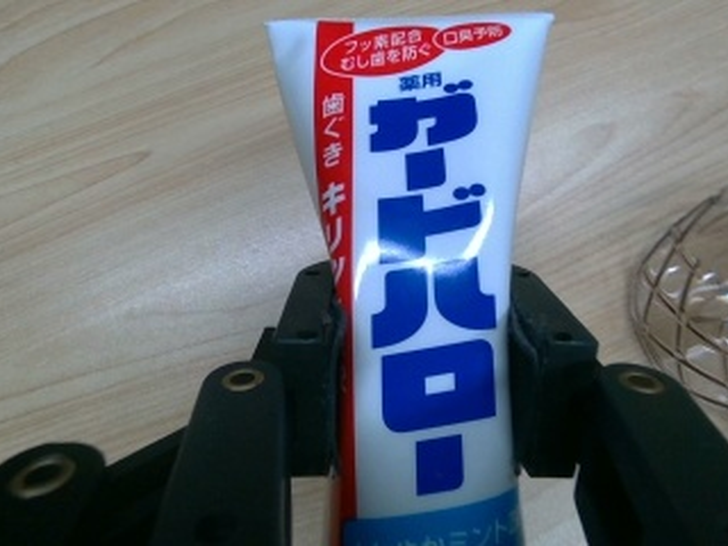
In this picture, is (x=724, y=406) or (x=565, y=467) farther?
(x=724, y=406)

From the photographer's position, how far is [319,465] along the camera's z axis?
79 mm

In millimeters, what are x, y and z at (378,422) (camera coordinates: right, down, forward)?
(2, 25, 83)

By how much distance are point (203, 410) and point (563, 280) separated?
0.463 feet

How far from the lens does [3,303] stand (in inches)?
6.75

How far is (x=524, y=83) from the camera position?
0.084m

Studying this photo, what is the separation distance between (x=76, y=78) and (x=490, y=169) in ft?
0.608

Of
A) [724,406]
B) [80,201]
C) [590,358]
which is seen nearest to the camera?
[590,358]

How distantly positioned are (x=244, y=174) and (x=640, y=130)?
0.494 ft

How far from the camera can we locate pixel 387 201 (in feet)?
0.276

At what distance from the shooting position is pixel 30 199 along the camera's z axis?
18.2 centimetres

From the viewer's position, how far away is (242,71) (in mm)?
195

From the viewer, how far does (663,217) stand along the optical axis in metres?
0.178

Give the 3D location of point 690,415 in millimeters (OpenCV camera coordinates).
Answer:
(43, 19, 64)

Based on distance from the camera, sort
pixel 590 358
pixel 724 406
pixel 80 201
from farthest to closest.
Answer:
pixel 80 201, pixel 724 406, pixel 590 358

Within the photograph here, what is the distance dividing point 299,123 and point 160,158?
0.119 meters

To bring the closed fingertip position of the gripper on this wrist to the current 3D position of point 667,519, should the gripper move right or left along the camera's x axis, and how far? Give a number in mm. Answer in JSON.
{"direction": "right", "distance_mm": 22}

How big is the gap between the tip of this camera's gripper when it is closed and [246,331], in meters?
0.075

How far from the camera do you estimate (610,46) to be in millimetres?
197

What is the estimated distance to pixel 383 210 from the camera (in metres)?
0.084

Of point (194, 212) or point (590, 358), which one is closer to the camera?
point (590, 358)

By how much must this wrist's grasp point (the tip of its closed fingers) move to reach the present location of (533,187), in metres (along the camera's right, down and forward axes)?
(0.052, -0.039, 0.068)

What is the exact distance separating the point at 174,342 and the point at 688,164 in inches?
7.76

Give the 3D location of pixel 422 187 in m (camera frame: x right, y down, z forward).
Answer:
(0.010, -0.014, 0.084)

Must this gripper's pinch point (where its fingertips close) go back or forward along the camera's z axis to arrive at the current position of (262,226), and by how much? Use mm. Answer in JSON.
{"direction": "forward", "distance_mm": 65}

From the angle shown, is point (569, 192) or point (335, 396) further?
point (569, 192)

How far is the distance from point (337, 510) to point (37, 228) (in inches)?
6.27
